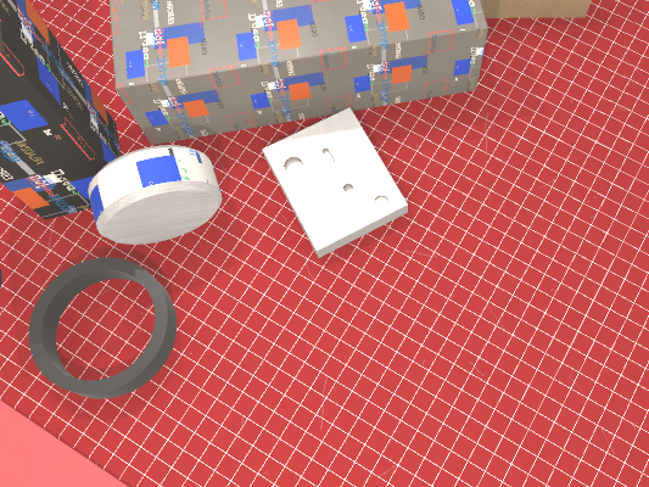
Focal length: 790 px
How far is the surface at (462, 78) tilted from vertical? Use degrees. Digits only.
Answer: 0
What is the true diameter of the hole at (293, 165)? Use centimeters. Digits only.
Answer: 1.4
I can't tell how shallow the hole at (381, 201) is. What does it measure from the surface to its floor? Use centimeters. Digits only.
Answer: 0.3
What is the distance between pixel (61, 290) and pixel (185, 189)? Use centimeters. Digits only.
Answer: 11.9
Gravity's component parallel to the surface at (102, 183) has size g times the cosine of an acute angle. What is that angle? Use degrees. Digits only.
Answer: 53
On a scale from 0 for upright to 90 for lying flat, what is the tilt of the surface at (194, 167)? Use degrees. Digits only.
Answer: 38
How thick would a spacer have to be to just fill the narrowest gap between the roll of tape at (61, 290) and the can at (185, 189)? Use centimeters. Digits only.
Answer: 1.1
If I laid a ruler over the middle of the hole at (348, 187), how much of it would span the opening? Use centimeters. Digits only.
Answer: 0.7
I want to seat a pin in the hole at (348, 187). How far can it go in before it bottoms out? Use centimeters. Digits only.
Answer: 0.5
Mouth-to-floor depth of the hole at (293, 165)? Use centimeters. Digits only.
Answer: 0.6
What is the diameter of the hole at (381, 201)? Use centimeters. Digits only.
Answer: 1.1
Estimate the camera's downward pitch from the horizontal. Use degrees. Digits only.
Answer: 71
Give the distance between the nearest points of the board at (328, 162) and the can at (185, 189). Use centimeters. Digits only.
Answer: 4.2
